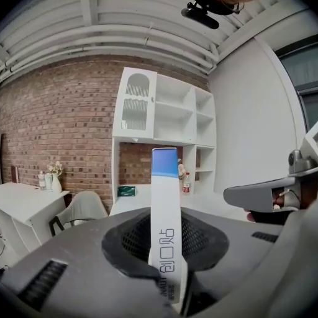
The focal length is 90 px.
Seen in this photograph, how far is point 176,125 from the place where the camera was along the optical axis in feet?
3.421

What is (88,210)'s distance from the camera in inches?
27.89

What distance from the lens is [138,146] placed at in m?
0.992

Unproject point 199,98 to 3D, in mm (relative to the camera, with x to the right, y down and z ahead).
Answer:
(513, -773, 1002)

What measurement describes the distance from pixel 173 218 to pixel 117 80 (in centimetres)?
138.3

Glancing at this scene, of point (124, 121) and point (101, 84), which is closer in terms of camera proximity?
point (124, 121)

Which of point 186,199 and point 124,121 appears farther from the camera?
point 186,199

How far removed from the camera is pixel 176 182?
74mm

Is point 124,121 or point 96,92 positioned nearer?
point 124,121

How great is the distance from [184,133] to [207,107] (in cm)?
47.8

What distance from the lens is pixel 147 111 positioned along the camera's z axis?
0.685 meters

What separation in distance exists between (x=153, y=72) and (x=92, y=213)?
1.437 meters

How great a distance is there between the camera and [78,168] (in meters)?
0.801

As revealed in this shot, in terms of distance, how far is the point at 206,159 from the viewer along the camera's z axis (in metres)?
1.031

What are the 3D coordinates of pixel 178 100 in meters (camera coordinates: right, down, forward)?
(0.233, -0.735, 1.036)

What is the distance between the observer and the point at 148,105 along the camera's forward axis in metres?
0.686

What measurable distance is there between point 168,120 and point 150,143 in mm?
341
